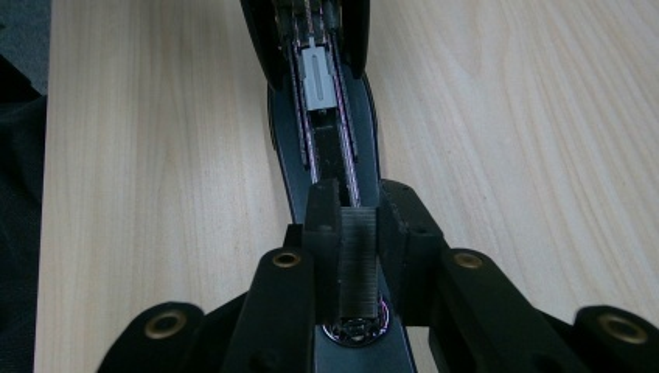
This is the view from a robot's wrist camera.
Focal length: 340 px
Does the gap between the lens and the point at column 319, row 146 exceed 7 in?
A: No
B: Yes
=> A
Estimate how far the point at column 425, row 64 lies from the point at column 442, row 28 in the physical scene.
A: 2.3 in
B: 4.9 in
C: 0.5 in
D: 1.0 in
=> D
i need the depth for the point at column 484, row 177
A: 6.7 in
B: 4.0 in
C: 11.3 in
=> A
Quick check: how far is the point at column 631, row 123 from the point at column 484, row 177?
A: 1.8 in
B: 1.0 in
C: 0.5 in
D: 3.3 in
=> D
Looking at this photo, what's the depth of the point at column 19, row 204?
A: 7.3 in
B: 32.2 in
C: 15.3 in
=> A
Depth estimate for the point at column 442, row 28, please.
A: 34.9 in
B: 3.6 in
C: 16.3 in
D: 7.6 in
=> D
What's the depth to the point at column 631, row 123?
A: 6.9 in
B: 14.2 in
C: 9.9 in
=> A
